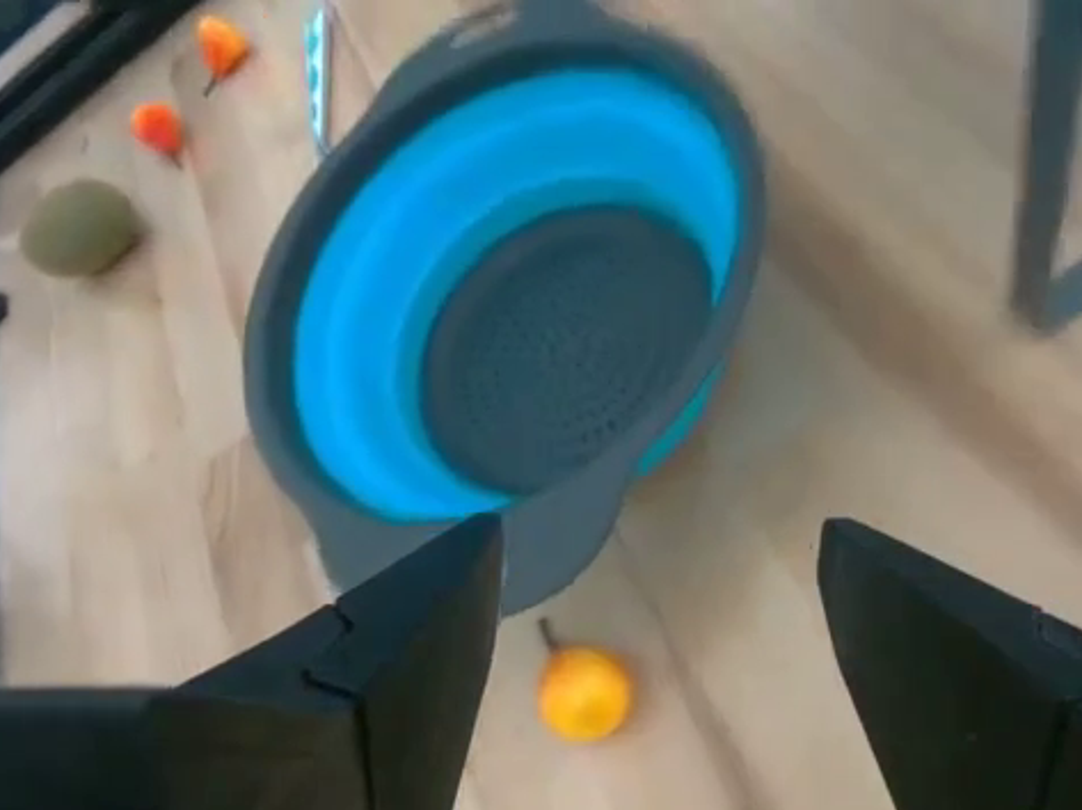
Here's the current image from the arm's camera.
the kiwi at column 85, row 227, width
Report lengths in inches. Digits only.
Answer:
2.8
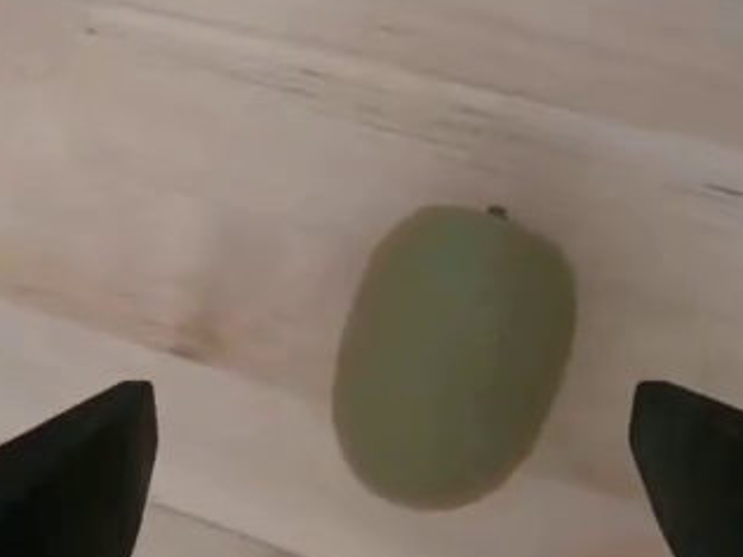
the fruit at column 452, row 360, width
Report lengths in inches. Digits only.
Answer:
1.9
